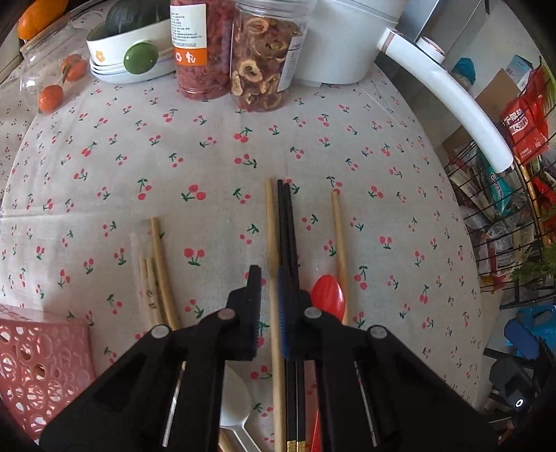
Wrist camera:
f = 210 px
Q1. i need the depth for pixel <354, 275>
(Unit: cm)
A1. 14.4cm

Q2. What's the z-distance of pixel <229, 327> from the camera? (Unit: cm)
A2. 7.3cm

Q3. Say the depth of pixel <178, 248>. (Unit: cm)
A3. 13.0cm

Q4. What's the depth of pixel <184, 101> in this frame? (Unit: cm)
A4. 17.4cm

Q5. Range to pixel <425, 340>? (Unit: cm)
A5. 12.9cm

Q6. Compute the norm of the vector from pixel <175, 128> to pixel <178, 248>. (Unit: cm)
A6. 10.5cm

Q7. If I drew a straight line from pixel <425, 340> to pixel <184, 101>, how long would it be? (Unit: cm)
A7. 31.8cm

